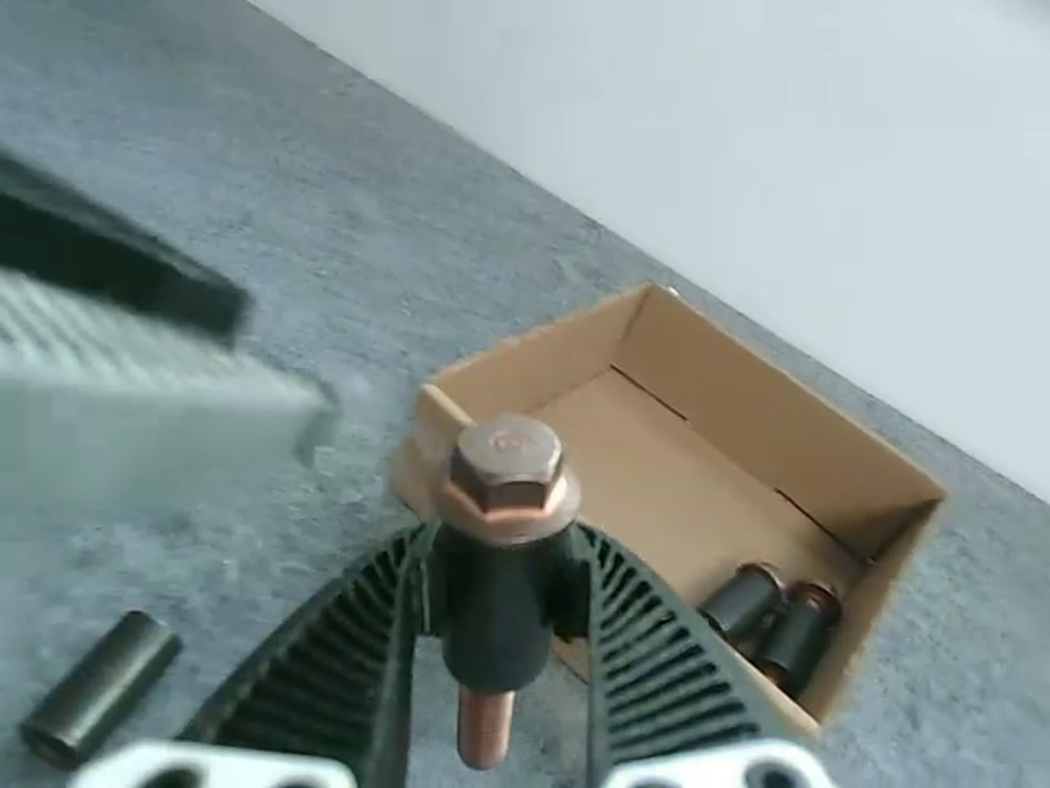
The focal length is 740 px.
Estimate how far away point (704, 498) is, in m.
0.322
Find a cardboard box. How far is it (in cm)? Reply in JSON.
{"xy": [829, 427], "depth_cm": 31.3}
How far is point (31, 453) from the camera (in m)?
0.077
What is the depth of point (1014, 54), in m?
0.363
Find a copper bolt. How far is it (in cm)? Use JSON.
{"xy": [507, 475], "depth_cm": 10.2}
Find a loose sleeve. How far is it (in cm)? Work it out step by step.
Pixel: (100, 685)
Opposite edges: (76, 665), (128, 715)
Size in the image = √((128 − 76)² + (715 − 665)²) = 72 px
Actual size ≈ 1.8 cm
Depth = focal length × actual size / size in the image = 740 × 1.8 / 72 = 18.5 cm
